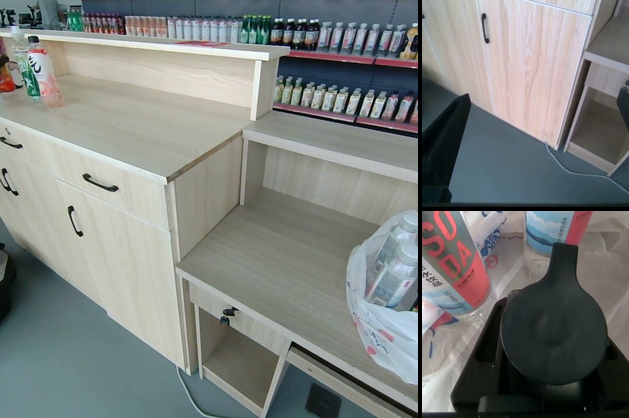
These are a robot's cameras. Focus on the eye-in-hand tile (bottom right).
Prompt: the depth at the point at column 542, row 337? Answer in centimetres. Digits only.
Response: 6.6

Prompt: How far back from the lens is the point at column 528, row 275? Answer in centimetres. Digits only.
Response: 21.3

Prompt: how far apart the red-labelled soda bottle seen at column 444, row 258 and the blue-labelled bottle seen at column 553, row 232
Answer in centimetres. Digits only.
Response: 8.8

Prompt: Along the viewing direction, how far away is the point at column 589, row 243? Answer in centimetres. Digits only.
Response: 22.1

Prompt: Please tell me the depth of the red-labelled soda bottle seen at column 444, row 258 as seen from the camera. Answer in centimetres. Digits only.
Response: 9.0

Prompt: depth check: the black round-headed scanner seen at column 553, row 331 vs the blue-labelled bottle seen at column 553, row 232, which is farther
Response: blue-labelled bottle

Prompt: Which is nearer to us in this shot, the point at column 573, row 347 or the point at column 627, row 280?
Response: point at column 573, row 347

